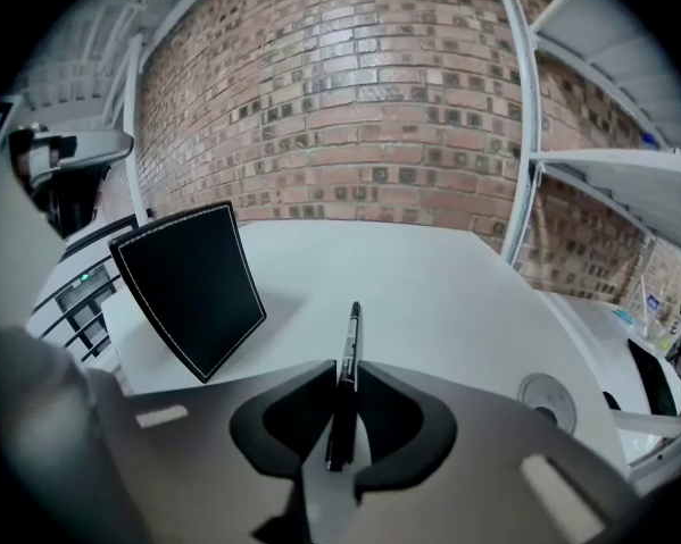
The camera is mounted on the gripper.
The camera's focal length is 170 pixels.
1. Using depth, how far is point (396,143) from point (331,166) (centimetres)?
Around 20.5 cm, point to point.
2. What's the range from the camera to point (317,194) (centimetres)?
It's roughly 54.7 cm from the lens.
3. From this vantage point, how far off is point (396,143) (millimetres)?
It's 402 mm away.
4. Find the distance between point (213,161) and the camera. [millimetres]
It's roughly 606 mm from the lens.
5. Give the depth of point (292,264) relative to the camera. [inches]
I'd estimate 12.2 in.
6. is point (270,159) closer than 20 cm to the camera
No.
